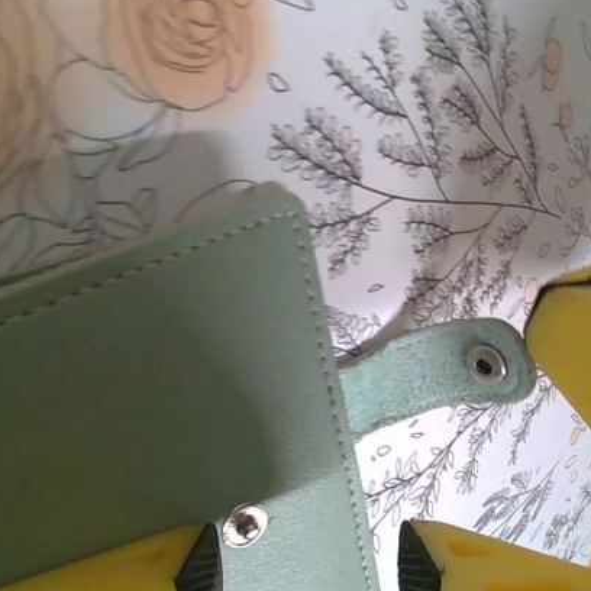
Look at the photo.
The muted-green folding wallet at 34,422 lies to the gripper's left.
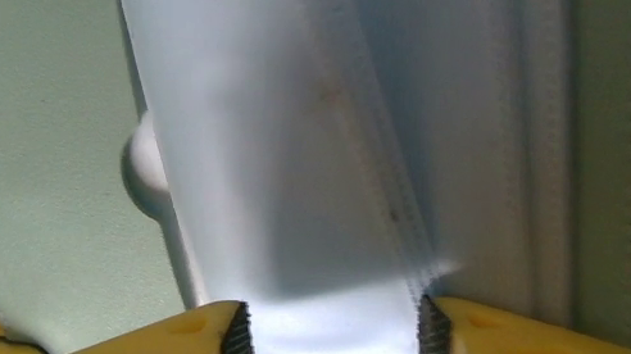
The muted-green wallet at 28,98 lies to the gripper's left.
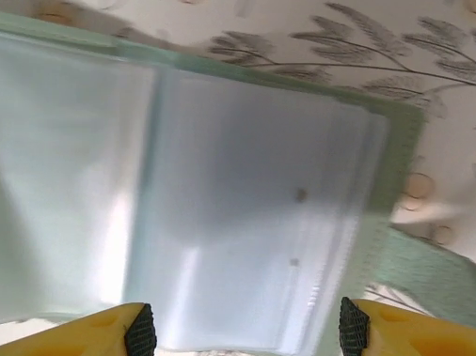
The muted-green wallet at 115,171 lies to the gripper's left.
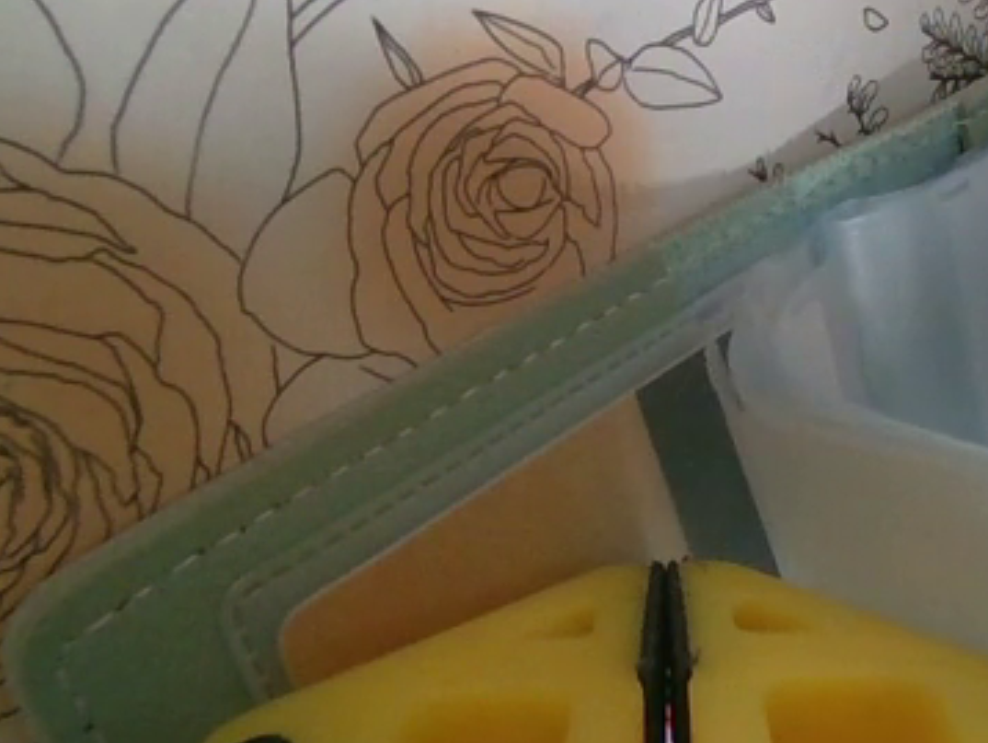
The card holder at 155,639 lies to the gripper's left.
